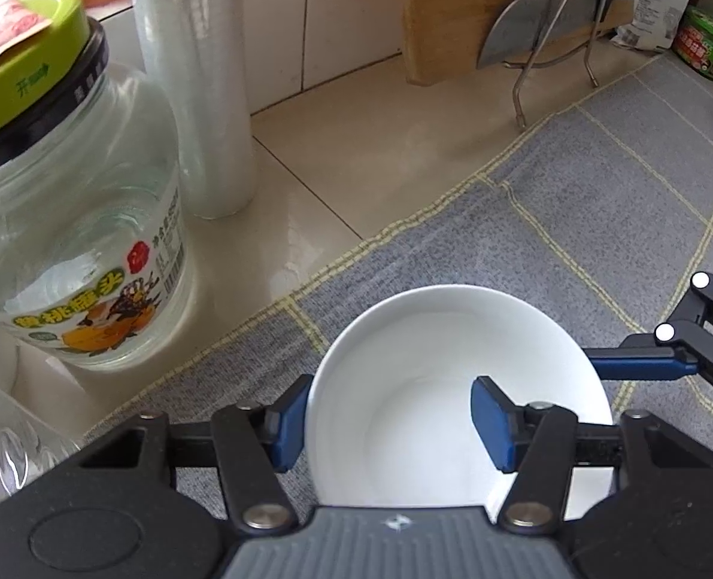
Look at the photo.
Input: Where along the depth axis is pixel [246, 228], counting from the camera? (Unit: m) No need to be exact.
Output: 0.23
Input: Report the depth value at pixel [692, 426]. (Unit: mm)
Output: 192
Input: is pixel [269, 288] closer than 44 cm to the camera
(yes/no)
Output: yes
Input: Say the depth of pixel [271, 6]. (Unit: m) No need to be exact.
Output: 0.22
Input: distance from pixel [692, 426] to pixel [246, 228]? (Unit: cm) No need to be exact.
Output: 28
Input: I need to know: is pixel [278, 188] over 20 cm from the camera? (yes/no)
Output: yes
